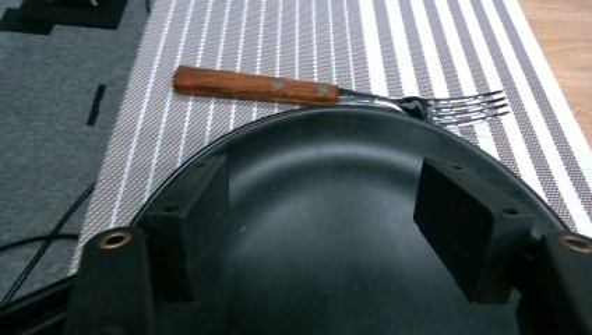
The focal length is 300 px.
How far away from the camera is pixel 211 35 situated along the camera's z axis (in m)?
0.21

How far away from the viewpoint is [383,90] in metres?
0.20

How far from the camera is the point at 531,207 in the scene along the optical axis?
0.492ft

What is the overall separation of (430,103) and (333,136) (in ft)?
0.27

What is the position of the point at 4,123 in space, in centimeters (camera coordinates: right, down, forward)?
(-78.1, -11.9, 80.8)

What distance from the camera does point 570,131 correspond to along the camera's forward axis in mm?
208

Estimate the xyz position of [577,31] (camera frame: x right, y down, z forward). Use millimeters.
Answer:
(242, -118, 260)

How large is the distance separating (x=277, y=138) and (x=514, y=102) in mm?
178

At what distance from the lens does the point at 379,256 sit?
0.489ft

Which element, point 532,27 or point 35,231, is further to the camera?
point 35,231

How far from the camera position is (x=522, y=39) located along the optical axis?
24.6cm

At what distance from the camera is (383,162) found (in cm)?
16.6

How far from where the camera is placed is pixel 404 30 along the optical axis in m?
0.23

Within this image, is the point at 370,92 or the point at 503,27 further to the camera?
the point at 503,27

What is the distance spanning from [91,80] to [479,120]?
104.2 centimetres

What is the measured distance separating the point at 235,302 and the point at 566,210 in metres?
0.20

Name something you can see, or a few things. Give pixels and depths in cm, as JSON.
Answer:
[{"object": "fork", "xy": [279, 88], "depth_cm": 18.2}, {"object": "plate", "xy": [335, 173], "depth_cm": 16.2}]
